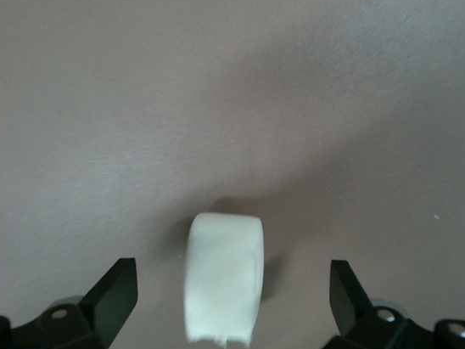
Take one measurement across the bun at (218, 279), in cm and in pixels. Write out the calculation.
Physical span ≈ 3.7 cm
Edge pixels: (185, 276), (262, 283)
Span in pixels = sqrt((262 - 185)^2 + (283 - 276)^2) = 77 px
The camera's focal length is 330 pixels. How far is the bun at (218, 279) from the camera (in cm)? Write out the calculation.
Depth = focal length * physical span / span in pixels = 330 * 3.7 / 77 = 15.9 cm
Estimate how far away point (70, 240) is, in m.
0.187
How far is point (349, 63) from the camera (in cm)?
18.0
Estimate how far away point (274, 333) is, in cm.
19.4
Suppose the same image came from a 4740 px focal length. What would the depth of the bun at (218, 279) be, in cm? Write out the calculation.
Depth = focal length * physical span / span in pixels = 4740 * 3.7 / 77 = 227.8 cm
